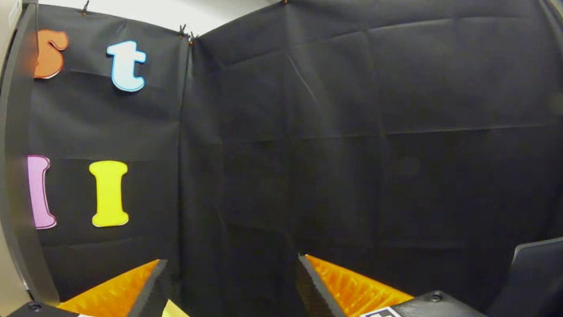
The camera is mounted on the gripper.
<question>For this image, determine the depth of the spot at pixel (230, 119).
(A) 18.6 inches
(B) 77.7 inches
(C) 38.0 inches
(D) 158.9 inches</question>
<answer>(C)</answer>
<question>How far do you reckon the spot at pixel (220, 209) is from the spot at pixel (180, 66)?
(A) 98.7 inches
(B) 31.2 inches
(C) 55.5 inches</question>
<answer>(B)</answer>
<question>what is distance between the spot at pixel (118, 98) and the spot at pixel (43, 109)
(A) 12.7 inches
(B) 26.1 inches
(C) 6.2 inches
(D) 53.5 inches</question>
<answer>(A)</answer>
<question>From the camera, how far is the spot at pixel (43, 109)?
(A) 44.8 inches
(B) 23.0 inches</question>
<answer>(B)</answer>
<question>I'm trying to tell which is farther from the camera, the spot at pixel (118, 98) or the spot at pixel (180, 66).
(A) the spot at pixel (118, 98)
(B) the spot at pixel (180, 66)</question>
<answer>(B)</answer>
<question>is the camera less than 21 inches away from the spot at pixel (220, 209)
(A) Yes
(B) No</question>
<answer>(B)</answer>
